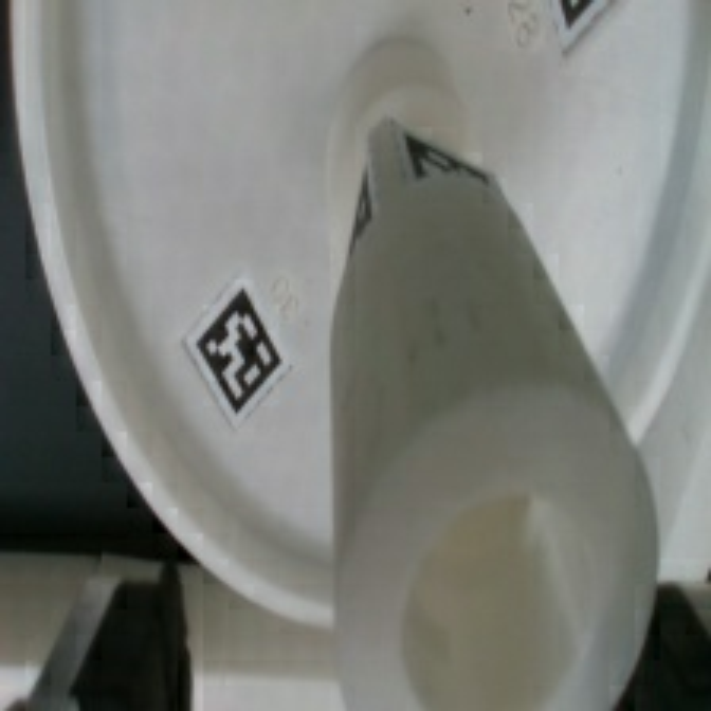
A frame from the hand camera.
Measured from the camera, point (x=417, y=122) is 13.6 cm away.
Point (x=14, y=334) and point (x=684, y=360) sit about 21.8 cm from each other.
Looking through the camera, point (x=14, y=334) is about 16.4 cm away.
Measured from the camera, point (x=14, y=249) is 15.5 cm away.
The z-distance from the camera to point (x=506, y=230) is 8.1 cm.
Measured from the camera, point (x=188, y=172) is 14.9 cm away.
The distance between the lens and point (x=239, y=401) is 17.4 cm.
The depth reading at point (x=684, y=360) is 16.2 cm.
